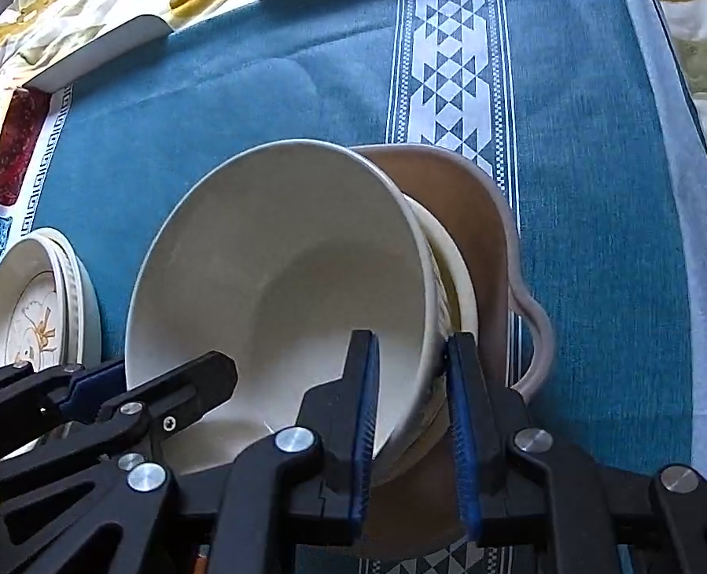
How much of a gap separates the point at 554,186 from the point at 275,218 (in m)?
0.144

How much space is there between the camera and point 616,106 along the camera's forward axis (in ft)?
0.712

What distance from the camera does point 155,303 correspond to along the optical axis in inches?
6.78

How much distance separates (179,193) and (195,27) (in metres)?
0.177

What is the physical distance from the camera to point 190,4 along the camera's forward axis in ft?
2.483

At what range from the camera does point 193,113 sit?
360 mm

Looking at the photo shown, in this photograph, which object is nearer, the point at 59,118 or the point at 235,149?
the point at 235,149

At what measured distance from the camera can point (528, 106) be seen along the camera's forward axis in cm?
24.0

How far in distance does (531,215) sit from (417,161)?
8.0 centimetres

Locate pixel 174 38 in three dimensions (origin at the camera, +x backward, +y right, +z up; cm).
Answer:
(-40.3, -18.2, 23.3)

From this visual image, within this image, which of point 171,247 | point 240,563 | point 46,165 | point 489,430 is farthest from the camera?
point 46,165

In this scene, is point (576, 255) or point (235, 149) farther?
point (235, 149)

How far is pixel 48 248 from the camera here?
13.10 inches

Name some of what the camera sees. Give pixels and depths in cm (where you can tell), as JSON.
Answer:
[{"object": "tan handled dish", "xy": [476, 207]}, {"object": "smaller cream bowl", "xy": [457, 275], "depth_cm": 14.7}]

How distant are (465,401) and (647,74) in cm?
22.6

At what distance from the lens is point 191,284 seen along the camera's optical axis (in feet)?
0.577

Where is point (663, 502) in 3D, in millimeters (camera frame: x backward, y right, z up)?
(-60, 47, -36)

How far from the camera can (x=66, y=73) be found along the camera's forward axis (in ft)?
1.566
